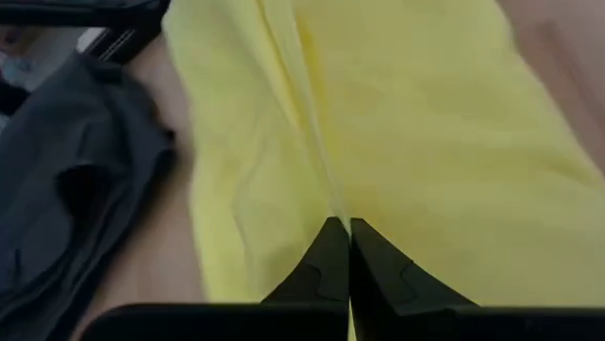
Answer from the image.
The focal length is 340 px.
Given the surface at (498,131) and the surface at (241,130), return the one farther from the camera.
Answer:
The surface at (241,130)
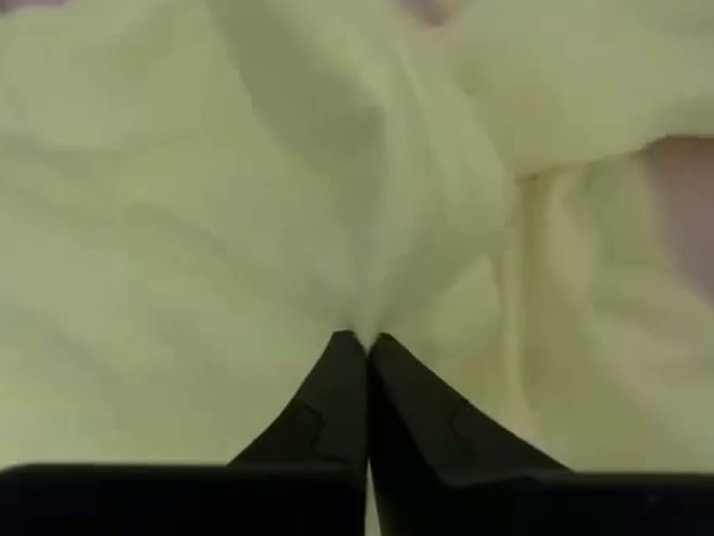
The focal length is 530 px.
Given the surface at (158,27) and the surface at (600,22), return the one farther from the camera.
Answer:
The surface at (158,27)
